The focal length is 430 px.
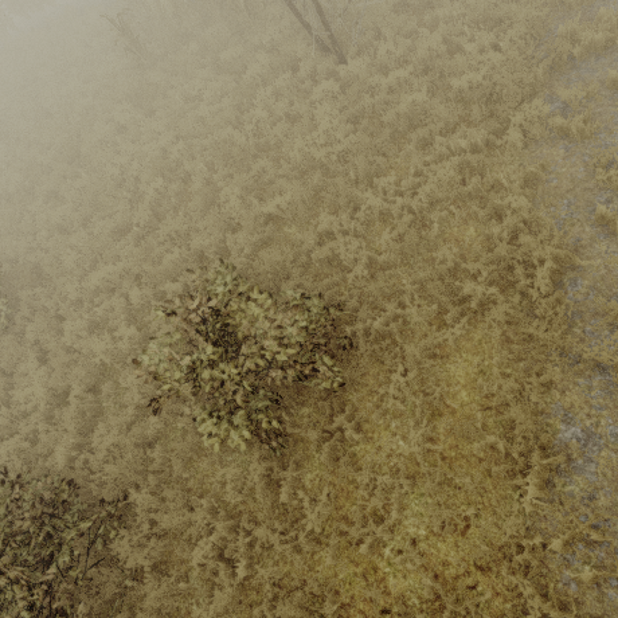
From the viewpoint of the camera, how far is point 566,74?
677 cm

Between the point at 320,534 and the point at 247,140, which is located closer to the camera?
the point at 320,534

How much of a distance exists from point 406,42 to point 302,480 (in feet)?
27.7

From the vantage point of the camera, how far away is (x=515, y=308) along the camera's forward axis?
5875 millimetres

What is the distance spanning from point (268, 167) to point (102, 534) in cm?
677

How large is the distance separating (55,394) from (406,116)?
854 cm

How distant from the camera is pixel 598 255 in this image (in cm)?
554

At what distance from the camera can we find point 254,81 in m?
9.95

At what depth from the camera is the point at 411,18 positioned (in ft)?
27.7

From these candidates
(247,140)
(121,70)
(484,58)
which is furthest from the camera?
(121,70)

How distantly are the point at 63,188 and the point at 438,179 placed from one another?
33.0ft

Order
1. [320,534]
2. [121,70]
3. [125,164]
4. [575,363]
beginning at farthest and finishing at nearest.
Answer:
[121,70], [125,164], [320,534], [575,363]

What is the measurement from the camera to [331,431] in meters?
6.26

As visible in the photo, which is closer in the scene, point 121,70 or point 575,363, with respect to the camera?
point 575,363

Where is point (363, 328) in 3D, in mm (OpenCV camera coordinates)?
(806, 260, 6439)

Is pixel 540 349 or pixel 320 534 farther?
pixel 320 534

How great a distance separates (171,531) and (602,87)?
30.0 ft

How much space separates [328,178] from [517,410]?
529cm

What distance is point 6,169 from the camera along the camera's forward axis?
536 inches

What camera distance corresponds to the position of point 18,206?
1198cm

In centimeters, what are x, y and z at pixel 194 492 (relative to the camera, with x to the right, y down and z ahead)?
(-174, 274, 676)

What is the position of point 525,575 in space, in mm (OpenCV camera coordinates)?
(2282, 2776, 4814)

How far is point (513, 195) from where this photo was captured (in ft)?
20.7
